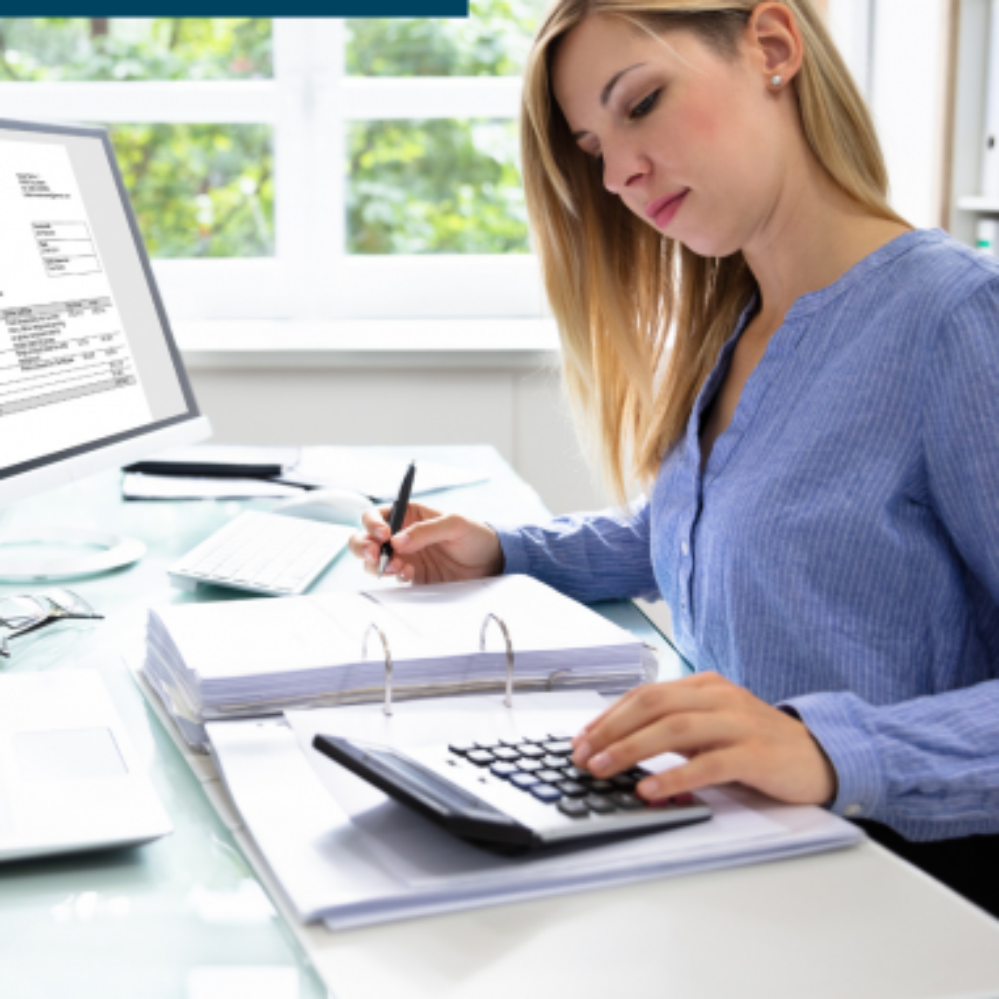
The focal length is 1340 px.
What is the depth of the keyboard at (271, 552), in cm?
127.3
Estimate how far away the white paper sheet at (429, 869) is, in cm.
62.9
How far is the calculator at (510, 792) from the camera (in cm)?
65.2
